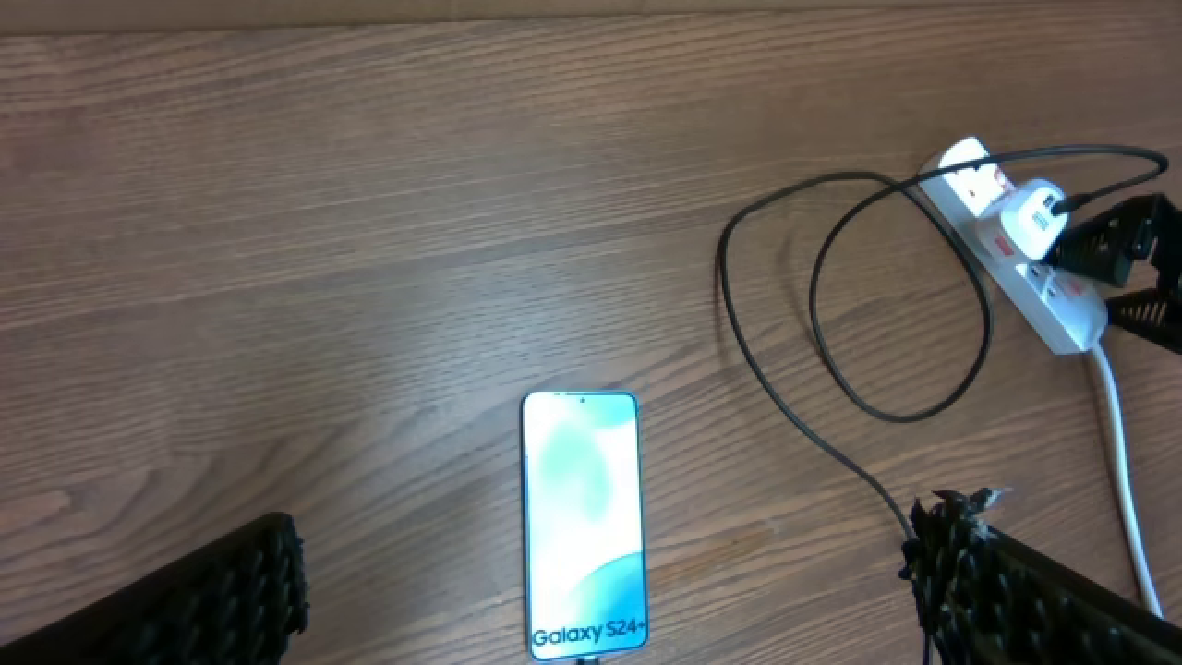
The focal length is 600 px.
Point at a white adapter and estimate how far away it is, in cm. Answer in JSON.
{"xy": [1003, 222], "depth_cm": 46.1}
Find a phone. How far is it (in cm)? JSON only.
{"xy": [580, 425], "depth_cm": 38.0}
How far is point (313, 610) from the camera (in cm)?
32.7
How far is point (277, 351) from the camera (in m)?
0.345
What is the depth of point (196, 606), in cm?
6.8
